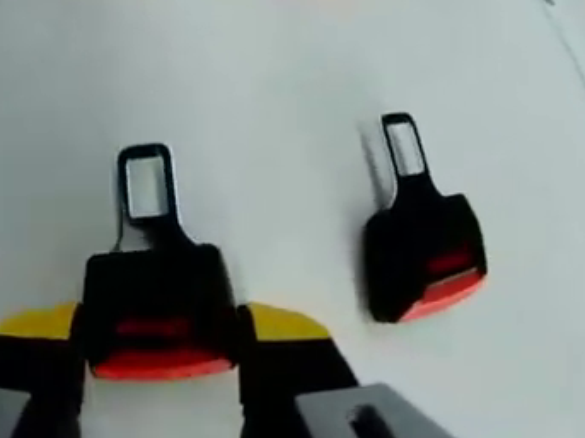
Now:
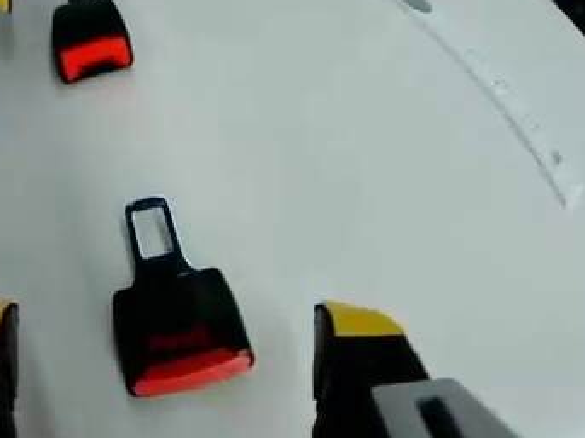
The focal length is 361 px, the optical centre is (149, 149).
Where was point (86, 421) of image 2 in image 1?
hidden
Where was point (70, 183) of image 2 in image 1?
[300, 83]
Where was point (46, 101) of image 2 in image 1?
out of view
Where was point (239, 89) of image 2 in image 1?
[436, 28]
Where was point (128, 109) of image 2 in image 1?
[345, 18]
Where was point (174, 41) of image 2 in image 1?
out of view
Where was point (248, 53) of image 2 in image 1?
out of view
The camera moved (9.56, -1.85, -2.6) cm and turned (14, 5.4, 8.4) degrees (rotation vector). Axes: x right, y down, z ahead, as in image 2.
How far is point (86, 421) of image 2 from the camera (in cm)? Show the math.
In image 1: hidden, so can't triangulate
Depth ~ 12.1 cm
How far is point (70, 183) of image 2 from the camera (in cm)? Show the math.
In image 1: (300, 83)
Lens distortion: too large to triangulate
Depth ~ 19.2 cm
